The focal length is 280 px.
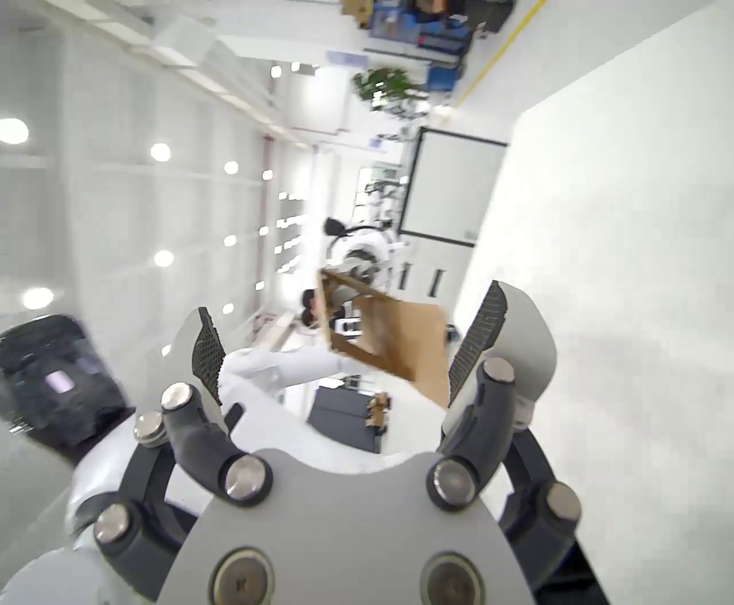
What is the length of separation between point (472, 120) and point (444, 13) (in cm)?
194.2

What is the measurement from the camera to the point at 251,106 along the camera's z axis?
16.855 feet

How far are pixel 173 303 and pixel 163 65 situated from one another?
3.629 metres

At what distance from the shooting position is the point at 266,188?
675.7 centimetres

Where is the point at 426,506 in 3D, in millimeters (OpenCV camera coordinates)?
(15, 43, 54)

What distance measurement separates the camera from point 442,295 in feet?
3.768

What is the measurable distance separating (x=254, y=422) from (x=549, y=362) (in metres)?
0.475

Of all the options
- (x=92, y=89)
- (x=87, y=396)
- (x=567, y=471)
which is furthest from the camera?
(x=92, y=89)

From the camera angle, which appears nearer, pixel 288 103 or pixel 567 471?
pixel 567 471

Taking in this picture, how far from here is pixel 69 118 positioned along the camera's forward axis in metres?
2.839

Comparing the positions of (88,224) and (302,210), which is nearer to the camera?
(88,224)

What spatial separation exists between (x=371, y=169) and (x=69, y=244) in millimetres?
5730

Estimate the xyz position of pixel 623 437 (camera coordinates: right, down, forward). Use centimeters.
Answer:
(28.6, 15.0, 26.0)

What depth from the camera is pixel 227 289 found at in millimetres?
5820

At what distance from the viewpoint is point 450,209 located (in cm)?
101.1

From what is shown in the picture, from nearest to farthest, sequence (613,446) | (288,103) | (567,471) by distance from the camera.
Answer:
(613,446) < (567,471) < (288,103)

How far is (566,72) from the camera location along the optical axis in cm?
150.6

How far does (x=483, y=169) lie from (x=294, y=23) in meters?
5.232

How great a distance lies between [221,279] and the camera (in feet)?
18.340

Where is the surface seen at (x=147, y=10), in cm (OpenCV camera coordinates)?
(-259.0, -366.0, 317.3)

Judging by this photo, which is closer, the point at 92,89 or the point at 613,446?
the point at 613,446

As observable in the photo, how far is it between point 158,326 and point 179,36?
4.094 meters

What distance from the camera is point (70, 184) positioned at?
296.9 centimetres
